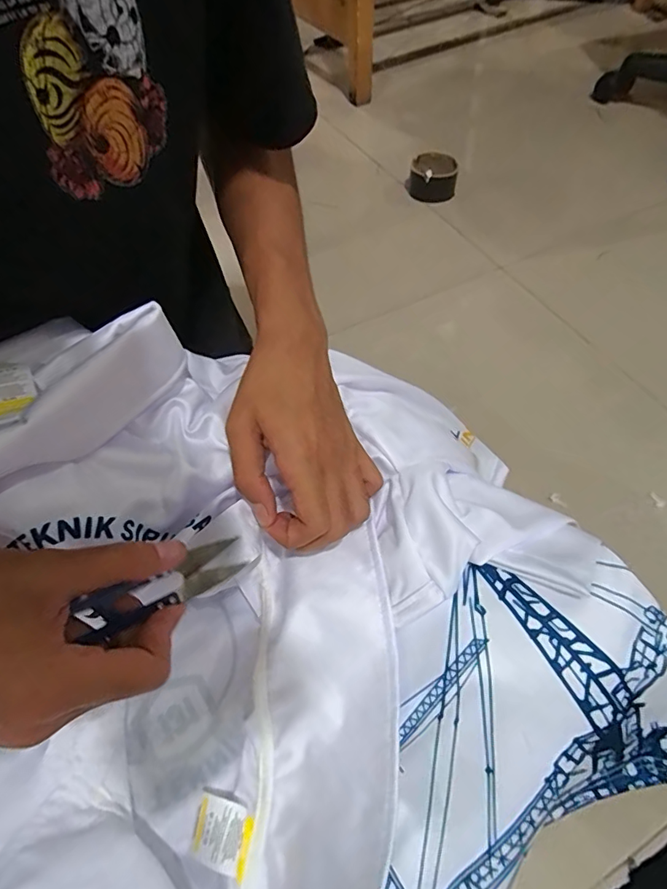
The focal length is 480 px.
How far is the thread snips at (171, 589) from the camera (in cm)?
26.2
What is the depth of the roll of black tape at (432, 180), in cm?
87.0
